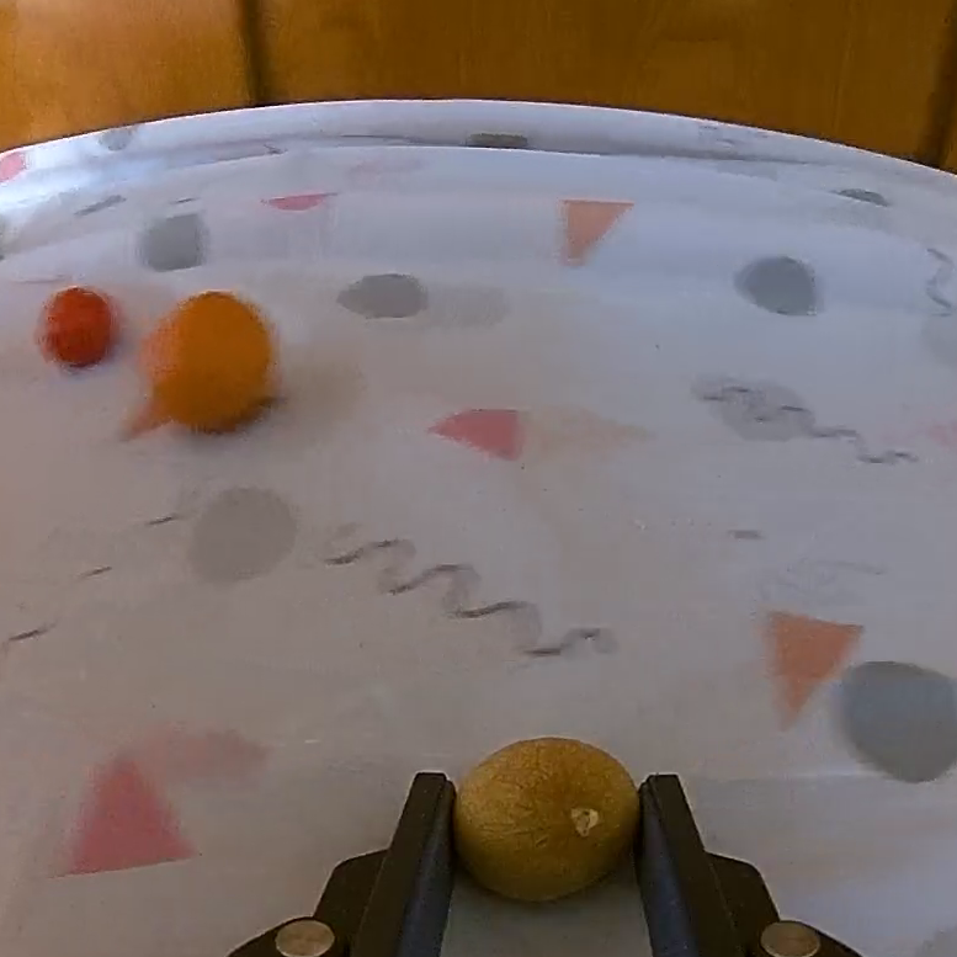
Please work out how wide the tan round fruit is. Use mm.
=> 28 millimeters
